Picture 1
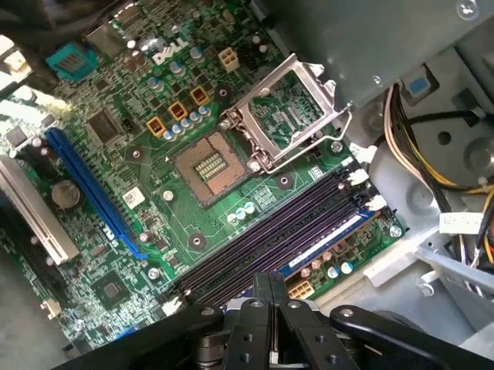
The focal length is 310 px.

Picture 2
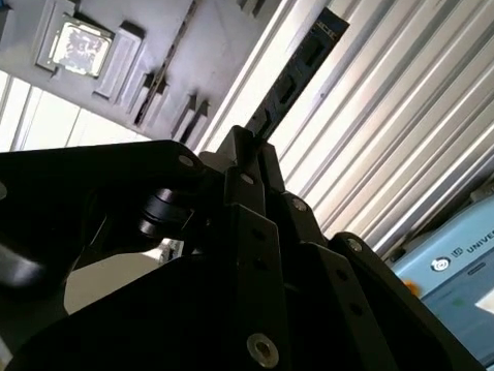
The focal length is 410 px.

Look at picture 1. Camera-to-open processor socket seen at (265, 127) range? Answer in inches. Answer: 8.4 in
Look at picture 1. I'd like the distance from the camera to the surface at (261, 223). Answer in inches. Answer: 8.2 in
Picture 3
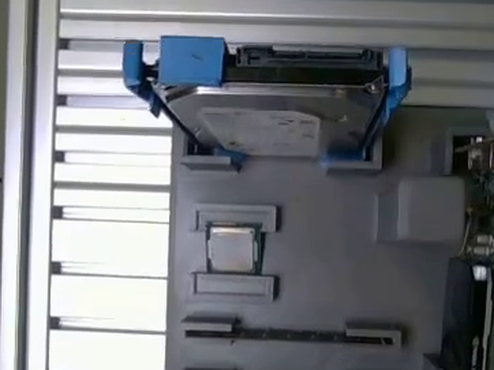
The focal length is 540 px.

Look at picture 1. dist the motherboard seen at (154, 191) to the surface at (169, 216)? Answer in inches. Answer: 0.8 in
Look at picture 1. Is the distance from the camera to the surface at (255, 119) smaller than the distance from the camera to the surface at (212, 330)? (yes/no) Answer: no
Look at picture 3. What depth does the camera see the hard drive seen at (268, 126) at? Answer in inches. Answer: 11.2 in
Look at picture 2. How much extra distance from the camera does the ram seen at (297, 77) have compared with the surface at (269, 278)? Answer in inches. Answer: 2.1 in
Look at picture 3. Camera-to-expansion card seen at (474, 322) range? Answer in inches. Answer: 11.0 in
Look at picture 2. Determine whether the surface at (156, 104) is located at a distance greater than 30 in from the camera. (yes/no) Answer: no
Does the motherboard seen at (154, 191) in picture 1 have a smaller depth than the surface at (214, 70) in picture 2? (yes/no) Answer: yes
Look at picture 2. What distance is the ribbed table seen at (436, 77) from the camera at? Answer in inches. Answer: 12.5 in
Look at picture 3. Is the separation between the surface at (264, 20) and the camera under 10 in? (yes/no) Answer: no
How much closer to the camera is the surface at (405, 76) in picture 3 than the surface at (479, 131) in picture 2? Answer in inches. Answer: 5.2 in
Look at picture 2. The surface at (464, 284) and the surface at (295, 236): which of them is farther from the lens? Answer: the surface at (464, 284)
